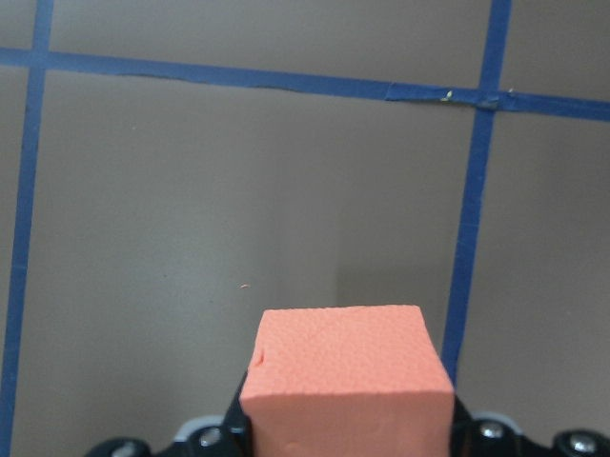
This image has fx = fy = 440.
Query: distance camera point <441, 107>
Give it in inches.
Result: 9
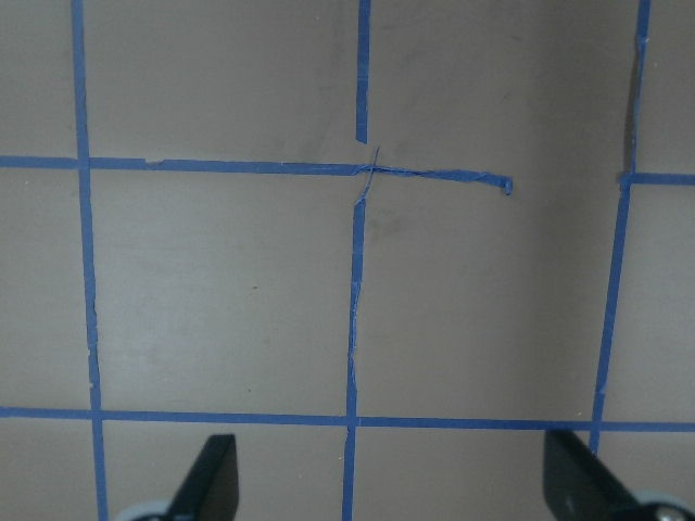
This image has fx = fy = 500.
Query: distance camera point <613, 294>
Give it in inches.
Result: 18
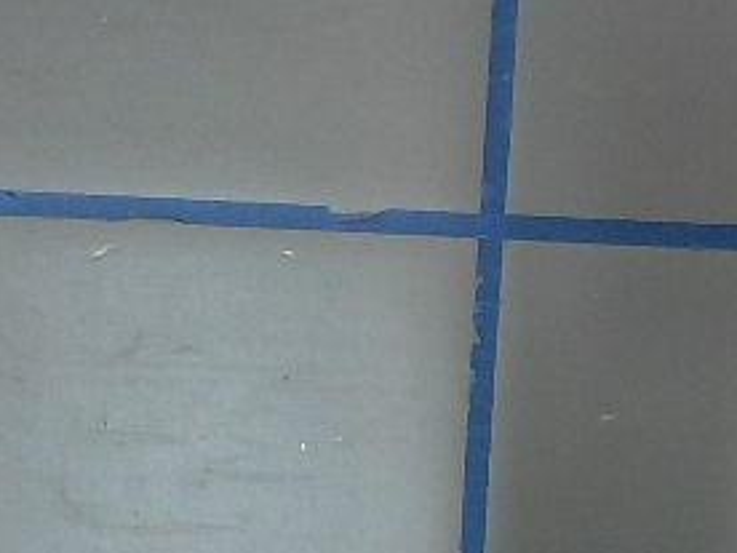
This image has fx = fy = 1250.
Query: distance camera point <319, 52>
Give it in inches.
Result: 19
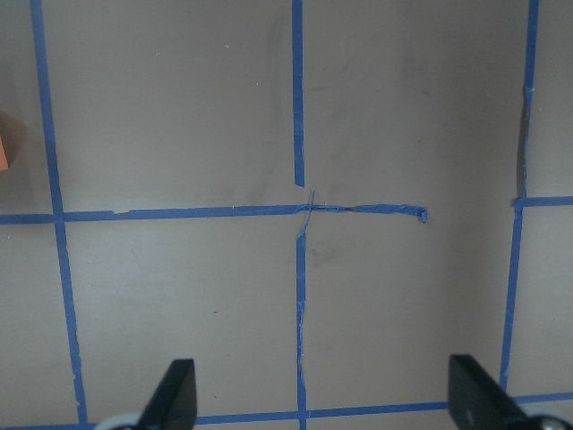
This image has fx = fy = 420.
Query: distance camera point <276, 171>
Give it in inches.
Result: 17
